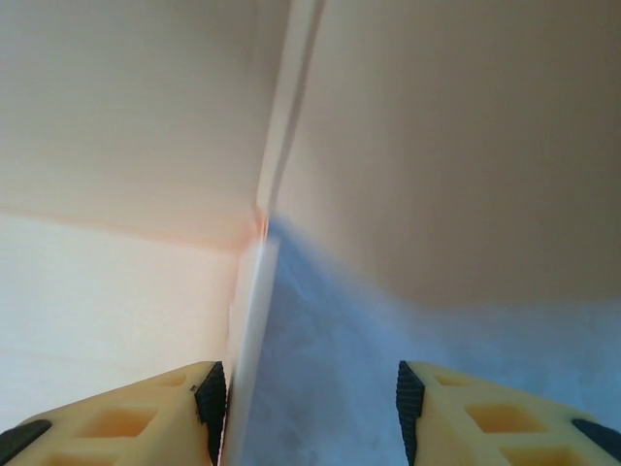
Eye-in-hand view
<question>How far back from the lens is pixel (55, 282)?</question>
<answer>I'd say 13.0 centimeters.</answer>
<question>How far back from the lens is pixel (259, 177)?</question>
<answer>I'd say 14.9 centimeters.</answer>
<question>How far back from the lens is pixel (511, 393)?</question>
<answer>I'd say 7.2 centimeters.</answer>
